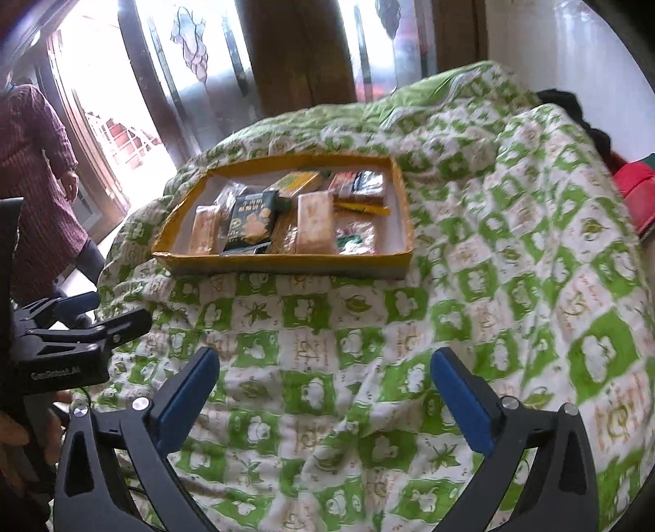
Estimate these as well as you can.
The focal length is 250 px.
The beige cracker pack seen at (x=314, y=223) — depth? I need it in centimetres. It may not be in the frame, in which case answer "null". 24.9 cm
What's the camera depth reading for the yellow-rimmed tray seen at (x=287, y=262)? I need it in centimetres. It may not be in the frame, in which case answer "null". 22.6 cm
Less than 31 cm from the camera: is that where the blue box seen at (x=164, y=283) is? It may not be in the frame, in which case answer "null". null
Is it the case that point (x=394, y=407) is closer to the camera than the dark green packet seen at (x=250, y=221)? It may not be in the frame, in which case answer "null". yes
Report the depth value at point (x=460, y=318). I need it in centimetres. 18.1 cm
